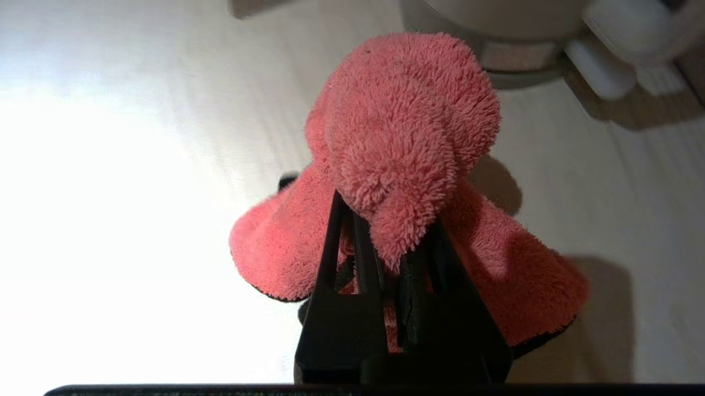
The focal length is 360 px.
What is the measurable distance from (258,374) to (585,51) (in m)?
0.27

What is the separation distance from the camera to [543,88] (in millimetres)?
238

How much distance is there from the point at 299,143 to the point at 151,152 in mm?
121

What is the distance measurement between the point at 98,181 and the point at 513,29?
0.31 m

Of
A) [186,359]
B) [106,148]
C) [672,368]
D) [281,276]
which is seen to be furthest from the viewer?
[106,148]

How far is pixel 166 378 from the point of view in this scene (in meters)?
0.23

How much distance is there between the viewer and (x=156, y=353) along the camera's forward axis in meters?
0.23

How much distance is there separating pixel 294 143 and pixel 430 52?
165mm

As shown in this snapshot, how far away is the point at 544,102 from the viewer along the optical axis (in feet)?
0.77

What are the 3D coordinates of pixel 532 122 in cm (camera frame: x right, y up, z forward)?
(11.9, 5.1, 23.3)

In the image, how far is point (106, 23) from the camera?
1.067ft

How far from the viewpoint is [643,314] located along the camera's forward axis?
0.19 metres

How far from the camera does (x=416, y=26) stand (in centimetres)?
24.0

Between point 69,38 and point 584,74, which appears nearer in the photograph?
point 584,74

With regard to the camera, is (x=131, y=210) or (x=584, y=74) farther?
(x=131, y=210)

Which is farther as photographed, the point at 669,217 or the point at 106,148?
the point at 106,148

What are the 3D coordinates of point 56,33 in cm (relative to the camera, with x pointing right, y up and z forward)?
(-28.1, 15.7, 33.3)

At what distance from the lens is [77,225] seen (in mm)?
270

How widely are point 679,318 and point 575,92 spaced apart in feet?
0.48

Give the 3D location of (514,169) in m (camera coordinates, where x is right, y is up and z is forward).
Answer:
(0.103, 0.019, 0.227)

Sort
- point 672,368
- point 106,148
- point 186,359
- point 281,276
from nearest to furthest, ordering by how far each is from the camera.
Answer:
1. point 281,276
2. point 672,368
3. point 186,359
4. point 106,148

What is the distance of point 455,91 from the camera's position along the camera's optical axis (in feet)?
0.34
